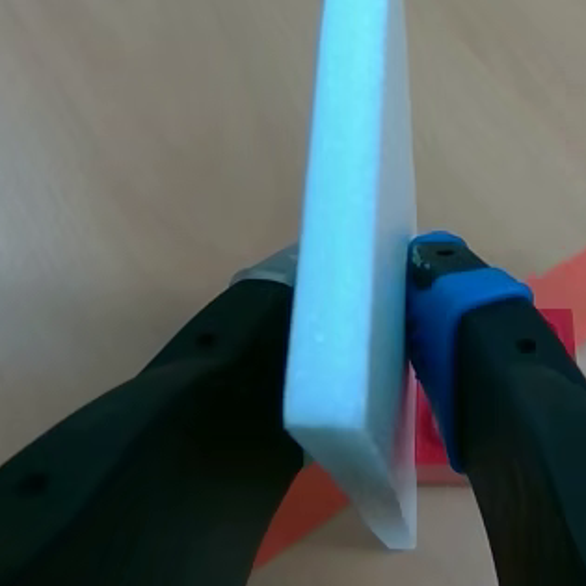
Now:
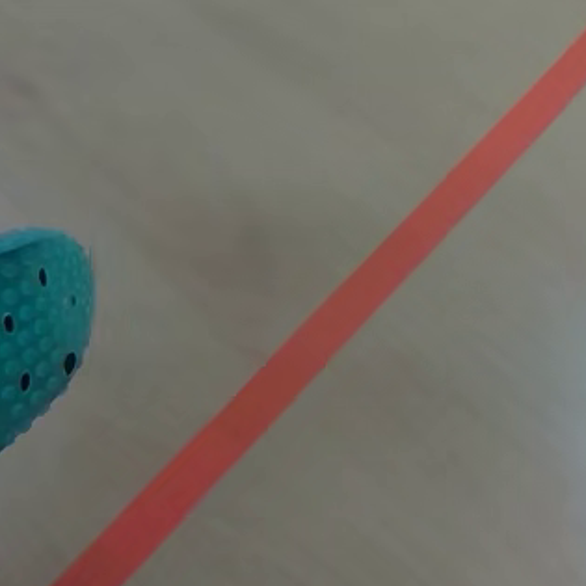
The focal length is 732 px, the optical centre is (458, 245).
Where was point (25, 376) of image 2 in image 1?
on the gripper
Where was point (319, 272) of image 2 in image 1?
hidden
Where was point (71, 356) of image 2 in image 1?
on the gripper
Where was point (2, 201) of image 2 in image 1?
out of view
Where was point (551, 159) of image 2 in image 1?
out of view
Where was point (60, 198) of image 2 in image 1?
out of view
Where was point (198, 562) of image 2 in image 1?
out of view
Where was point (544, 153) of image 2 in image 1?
out of view
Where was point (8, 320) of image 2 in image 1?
on the gripper
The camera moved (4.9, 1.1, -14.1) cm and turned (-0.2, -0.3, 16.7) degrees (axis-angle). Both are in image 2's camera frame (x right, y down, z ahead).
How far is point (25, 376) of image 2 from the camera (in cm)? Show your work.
Match in image 1: it moves with the camera, so can't triangulate
Depth by eye ≈ 9.7 cm
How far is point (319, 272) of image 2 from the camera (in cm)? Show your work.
Match in image 1: hidden, so can't triangulate
Depth by eye ≈ 31.5 cm
